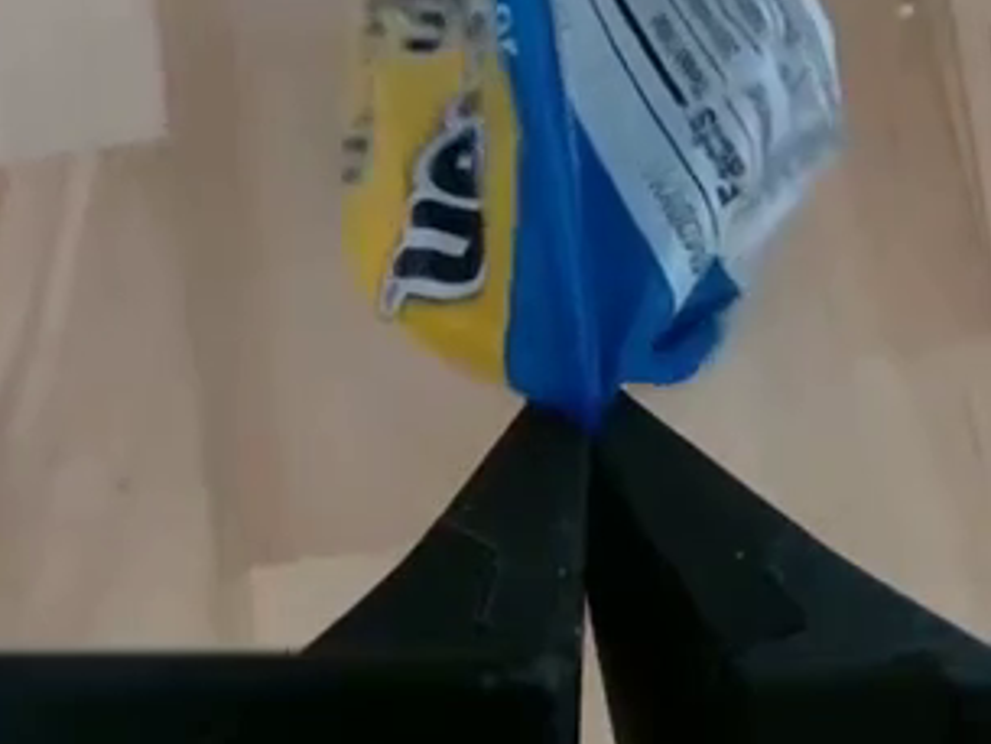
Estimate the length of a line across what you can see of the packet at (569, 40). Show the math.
Physical size ≈ 5.2 cm
Opposite edges: (355, 40), (830, 40)
Apparent size = 830 - 355 = 475 px
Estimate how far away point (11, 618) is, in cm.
17.9
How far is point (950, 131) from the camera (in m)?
0.183
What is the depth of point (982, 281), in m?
0.178
